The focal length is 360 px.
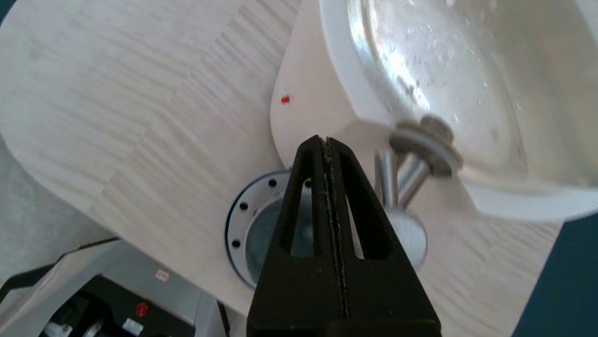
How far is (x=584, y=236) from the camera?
2.581 ft

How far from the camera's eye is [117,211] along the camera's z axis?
0.354 meters

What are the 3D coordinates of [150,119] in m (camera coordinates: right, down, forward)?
(-0.157, -0.051, 0.371)

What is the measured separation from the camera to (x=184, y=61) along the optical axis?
385 millimetres

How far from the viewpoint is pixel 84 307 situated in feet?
2.744

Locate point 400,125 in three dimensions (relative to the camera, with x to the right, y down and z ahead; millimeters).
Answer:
(42, -18, 148)

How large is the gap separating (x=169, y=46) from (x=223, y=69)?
0.062m

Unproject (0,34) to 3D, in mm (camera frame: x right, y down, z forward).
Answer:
(-303, -136, 349)

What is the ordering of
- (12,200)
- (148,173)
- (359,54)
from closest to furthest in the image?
(359,54), (148,173), (12,200)

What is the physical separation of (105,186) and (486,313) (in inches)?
17.29

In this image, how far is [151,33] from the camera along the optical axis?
1.250ft

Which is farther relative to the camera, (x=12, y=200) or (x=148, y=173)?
(x=12, y=200)

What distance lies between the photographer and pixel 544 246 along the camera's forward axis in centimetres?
43.6

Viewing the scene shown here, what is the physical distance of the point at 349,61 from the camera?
154mm

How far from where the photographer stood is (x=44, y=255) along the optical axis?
1060 mm

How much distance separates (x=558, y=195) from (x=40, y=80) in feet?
1.441

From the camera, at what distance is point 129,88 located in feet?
1.214

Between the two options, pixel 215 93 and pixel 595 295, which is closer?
pixel 215 93

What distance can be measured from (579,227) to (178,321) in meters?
0.935

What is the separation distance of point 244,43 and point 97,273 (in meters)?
0.721

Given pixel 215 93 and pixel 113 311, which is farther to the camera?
pixel 113 311

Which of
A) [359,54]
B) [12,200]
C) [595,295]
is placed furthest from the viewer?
[12,200]

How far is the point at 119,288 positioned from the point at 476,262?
783 mm
